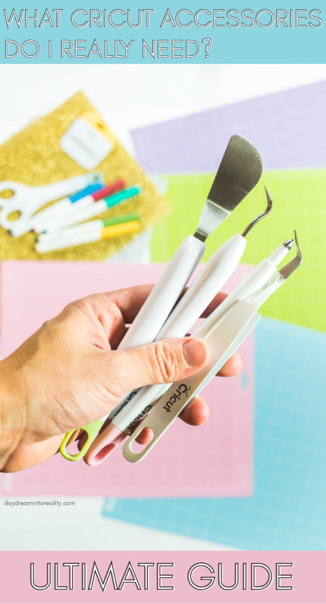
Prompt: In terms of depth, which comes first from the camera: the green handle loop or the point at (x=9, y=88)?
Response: the green handle loop

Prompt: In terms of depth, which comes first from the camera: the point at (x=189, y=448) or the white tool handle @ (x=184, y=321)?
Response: the white tool handle @ (x=184, y=321)

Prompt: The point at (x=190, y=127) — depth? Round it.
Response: 69 centimetres

